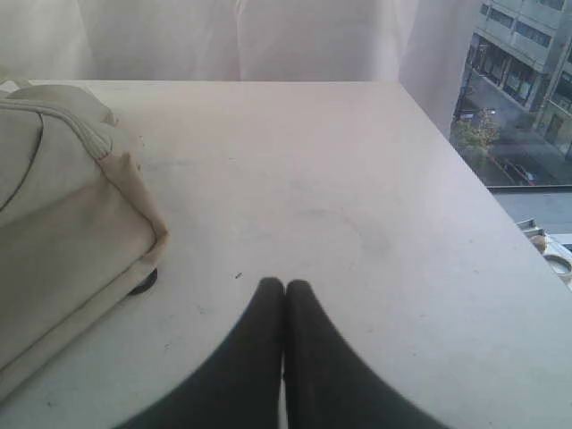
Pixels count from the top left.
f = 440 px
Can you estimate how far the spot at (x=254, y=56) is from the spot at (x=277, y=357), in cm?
73 cm
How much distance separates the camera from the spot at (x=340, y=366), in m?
0.08 m
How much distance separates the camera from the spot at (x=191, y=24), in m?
0.72 m
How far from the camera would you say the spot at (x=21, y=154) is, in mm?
264 mm
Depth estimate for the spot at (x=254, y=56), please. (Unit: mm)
766 mm
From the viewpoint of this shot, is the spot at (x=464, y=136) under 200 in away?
yes
